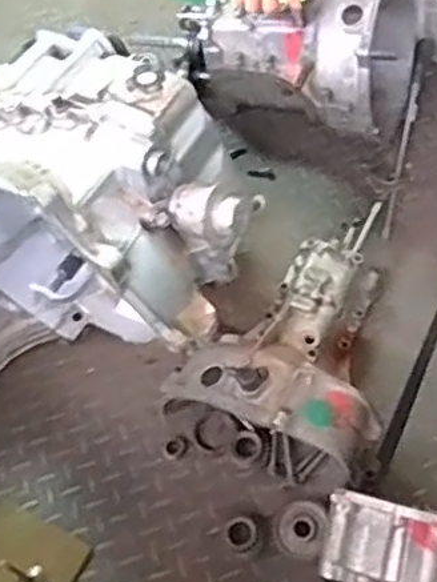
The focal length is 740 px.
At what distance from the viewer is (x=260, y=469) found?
3.153 feet

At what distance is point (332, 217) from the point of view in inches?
44.64

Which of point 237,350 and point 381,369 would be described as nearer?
point 237,350

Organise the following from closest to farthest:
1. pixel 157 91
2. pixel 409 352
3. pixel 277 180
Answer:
1. pixel 157 91
2. pixel 409 352
3. pixel 277 180

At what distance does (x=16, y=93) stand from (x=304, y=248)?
0.43 meters

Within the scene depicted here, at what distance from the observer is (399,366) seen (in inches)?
40.70

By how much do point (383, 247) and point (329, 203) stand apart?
0.11 metres

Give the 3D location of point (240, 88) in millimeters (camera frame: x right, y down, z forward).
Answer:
(37, -343, 1249)

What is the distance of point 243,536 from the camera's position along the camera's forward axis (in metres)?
0.90

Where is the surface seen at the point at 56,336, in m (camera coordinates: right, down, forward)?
(-0.232, 0.065, 1.093)

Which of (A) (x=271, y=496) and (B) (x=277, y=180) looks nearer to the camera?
(A) (x=271, y=496)

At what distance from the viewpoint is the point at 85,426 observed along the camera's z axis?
1.03 meters

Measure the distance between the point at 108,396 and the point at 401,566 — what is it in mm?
477

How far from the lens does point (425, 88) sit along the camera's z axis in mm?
1242

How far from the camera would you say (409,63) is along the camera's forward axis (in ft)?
4.04

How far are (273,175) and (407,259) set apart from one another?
0.27 m

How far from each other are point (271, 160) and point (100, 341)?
1.354 feet

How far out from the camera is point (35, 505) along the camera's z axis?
0.98 meters

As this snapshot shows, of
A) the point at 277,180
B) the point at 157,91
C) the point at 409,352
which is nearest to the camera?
the point at 157,91

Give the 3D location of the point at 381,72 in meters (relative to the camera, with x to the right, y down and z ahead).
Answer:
(0.264, -0.354, 1.180)

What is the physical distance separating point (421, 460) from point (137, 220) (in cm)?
46.8

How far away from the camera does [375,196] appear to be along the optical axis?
3.611ft
